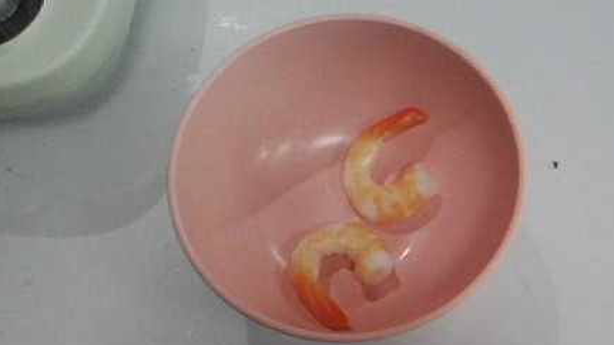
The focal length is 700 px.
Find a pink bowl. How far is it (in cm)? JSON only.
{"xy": [269, 127], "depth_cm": 30.5}
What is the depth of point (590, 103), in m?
0.34
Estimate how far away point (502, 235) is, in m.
0.26
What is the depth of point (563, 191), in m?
0.33
